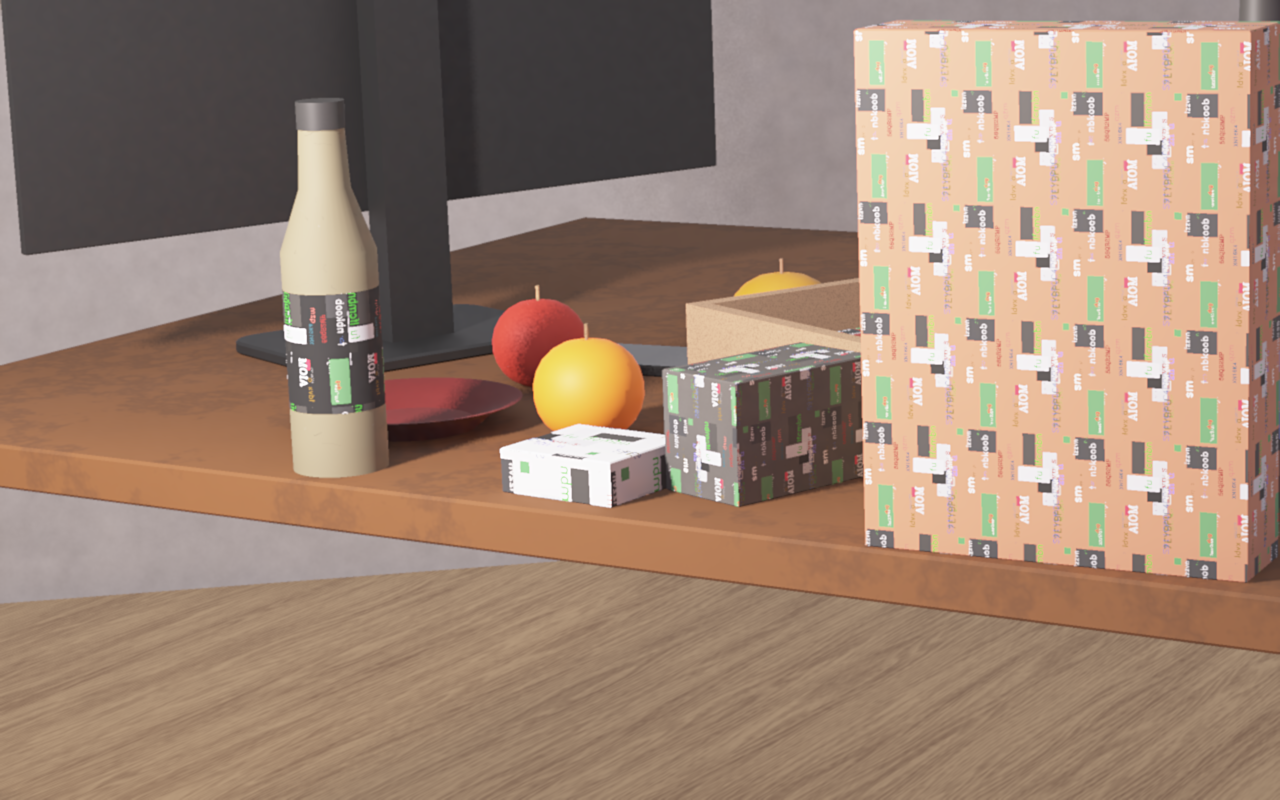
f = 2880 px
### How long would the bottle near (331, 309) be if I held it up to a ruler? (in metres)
0.2 m

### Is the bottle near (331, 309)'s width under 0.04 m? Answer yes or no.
No

